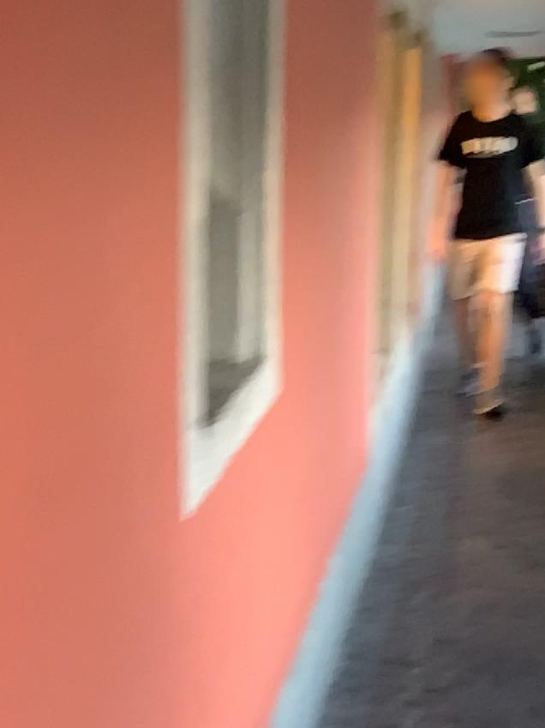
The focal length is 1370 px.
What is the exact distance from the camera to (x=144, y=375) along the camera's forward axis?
1550mm

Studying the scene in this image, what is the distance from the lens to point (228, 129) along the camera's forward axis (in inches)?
96.4

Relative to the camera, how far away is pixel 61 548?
1.27 metres

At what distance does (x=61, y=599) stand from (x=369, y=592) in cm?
309

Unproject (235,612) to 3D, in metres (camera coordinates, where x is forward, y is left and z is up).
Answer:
(2.27, 0.06, -0.42)

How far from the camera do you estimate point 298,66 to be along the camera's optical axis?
340 cm

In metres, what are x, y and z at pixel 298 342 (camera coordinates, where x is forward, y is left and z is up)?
(3.42, -0.06, 0.05)

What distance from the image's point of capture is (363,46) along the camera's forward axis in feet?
12.1

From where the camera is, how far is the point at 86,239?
1.32m

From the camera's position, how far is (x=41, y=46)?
1152 mm

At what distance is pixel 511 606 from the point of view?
4170mm

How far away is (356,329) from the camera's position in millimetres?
3976

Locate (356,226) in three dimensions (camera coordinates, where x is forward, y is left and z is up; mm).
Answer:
(3771, -224, 365)
